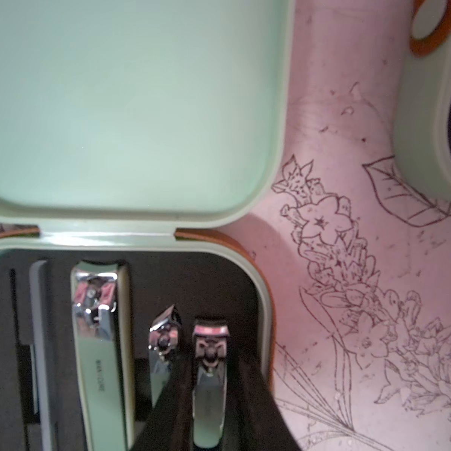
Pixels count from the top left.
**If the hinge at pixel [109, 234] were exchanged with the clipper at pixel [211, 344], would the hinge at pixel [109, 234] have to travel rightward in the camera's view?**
yes

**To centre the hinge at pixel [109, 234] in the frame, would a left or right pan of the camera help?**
left

